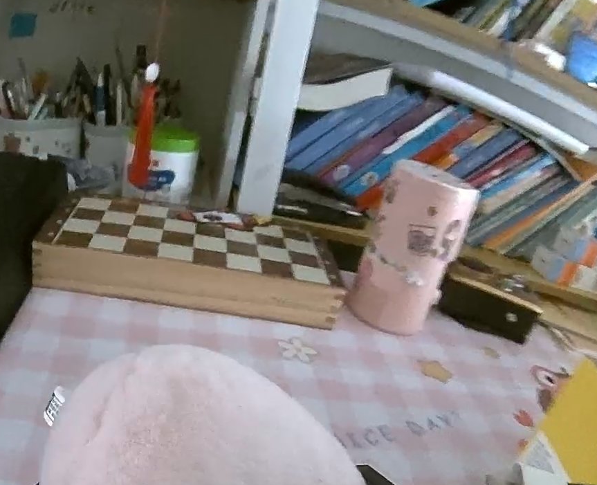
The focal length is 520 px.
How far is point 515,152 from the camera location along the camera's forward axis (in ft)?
2.276

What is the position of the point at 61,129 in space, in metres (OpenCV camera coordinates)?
(-0.314, -0.168, 0.646)

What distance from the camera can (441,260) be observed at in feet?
1.617

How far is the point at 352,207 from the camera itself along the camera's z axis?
0.655 meters

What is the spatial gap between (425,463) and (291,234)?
0.936ft

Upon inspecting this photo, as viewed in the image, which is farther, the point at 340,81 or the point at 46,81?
the point at 46,81

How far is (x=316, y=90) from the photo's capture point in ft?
1.909

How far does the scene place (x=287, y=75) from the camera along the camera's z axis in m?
0.526

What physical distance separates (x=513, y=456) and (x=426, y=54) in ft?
1.843

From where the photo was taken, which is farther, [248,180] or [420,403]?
[248,180]

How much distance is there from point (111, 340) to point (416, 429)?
253 millimetres

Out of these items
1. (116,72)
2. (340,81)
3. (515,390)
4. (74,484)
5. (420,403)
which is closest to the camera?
(74,484)

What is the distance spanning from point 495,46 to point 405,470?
0.481m

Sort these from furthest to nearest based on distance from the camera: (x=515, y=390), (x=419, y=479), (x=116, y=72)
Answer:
(x=116, y=72) → (x=515, y=390) → (x=419, y=479)

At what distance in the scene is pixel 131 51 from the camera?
730 mm

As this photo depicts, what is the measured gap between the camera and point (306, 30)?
0.510 meters

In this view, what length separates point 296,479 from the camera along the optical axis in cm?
9.4

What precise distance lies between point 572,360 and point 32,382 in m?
0.612

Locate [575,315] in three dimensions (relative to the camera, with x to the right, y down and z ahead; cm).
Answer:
(42.6, 8.9, 70.6)

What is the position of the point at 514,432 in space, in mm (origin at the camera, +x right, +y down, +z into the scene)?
(201, 160, 417)

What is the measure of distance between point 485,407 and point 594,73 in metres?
0.491

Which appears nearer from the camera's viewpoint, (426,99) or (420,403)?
(420,403)

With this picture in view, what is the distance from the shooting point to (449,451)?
1.211ft
